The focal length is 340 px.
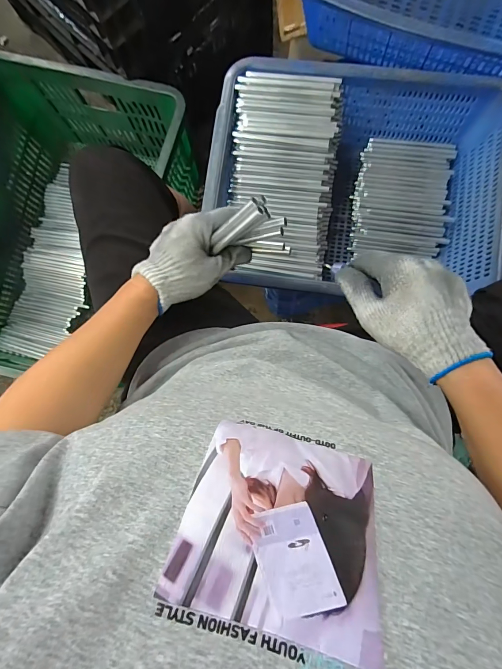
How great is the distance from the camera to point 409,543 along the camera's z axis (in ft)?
0.537

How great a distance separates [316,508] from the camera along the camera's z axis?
0.161 meters

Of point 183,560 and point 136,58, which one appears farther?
point 136,58

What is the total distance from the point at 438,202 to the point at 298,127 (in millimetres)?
265

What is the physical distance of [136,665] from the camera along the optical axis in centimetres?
12.2

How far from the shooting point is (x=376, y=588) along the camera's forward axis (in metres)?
0.144

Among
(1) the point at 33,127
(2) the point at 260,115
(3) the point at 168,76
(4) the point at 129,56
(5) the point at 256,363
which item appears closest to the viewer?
(5) the point at 256,363

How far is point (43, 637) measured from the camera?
12.3 centimetres

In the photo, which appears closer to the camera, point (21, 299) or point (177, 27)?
point (177, 27)

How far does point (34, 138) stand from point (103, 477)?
1.000m

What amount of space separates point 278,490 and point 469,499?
114 mm

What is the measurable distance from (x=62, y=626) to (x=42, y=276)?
916 millimetres

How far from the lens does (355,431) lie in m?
0.217

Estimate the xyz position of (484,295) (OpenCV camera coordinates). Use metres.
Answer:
(0.297, -0.048, 0.426)

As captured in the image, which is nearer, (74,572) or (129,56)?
(74,572)

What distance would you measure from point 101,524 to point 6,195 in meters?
0.954

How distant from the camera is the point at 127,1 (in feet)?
1.973

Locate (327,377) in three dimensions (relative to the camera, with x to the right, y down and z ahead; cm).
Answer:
(7.1, 4.0, 30.7)

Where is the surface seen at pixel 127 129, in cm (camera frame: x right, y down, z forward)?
(-29.2, -48.5, 84.1)

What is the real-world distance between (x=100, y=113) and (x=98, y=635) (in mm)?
974

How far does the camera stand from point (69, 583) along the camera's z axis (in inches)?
5.45

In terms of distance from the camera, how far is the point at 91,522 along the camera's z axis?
0.525ft

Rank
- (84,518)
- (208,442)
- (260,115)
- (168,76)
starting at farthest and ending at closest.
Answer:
(168,76) > (260,115) > (208,442) > (84,518)
